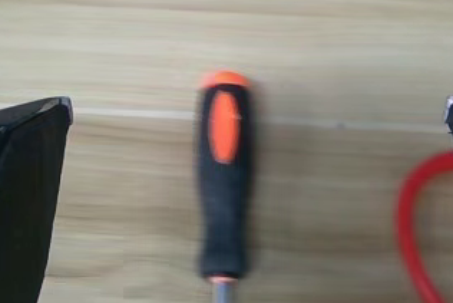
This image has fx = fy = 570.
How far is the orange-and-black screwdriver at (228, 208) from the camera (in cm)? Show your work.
True size ≈ 1.7 cm
Opposite edges: (202, 208), (247, 208)
Size in the image = 247 - 202 = 45 px
Distance = focal length · true size / size in the image = 570 · 1.7 / 45 = 21.5 cm
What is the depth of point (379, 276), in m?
0.211
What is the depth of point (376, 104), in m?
0.258
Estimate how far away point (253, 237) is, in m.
0.222
